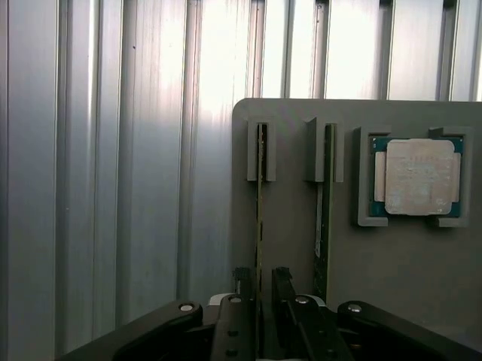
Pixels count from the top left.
**Question:** Cutting the print down the middle and keeping only the left piece, would you still have most of the grey plastic holder plate seen at (410, 267)?
Options: no | yes
**Answer:** no

**Question:** With pixel columns counted from the left edge, is the grey plastic holder plate seen at (410, 267)'s column minus the centre column positive or negative?
Options: negative | positive
**Answer:** positive

**Question:** Sweeping sideways from the photo's centre, which direction gets you to the edge without ever passing the square silver processor chip seen at (420, 180), left or right?
Options: left | right
**Answer:** left

**Question:** Sorting the image centre and the square silver processor chip seen at (420, 180) by x descending, which comes first, the centre or the object?
Options: the centre | the object
**Answer:** the object

